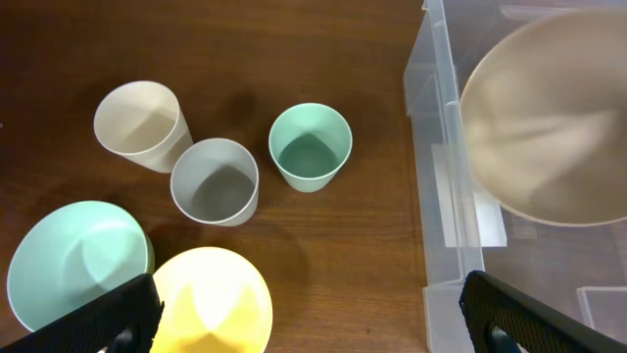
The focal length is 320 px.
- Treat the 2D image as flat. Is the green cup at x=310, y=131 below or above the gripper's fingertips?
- The green cup at x=310, y=131 appears above the gripper's fingertips in the 2D image.
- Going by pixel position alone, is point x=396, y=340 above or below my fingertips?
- In the photo, point x=396, y=340 is below the fingertips.
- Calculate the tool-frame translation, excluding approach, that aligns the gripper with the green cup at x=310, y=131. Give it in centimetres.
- Go 0.5 centimetres left and 3.7 centimetres down.
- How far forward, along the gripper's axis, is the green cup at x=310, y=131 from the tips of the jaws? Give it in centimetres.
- About 26.6 centimetres along the axis.
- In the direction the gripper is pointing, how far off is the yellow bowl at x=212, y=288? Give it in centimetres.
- Estimated 17.2 centimetres.
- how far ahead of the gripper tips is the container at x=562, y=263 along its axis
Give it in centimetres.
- 20.7 centimetres.
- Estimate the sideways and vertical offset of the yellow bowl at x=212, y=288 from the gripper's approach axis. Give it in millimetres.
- It's 105 millimetres left and 174 millimetres down.
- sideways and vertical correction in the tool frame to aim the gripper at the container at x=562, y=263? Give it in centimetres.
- It's 28.0 centimetres right and 17.1 centimetres down in the gripper's frame.
